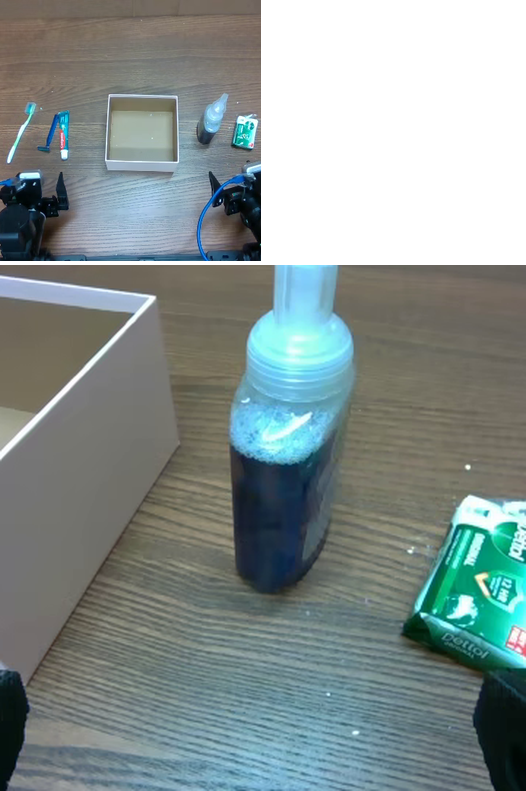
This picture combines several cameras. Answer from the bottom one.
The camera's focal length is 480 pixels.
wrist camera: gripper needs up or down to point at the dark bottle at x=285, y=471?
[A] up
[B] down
[A] up

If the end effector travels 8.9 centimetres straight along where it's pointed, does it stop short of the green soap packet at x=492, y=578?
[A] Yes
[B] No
[A] Yes

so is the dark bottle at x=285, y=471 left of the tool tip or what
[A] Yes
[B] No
[B] No

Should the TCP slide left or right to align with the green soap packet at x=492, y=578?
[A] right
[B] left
[A] right

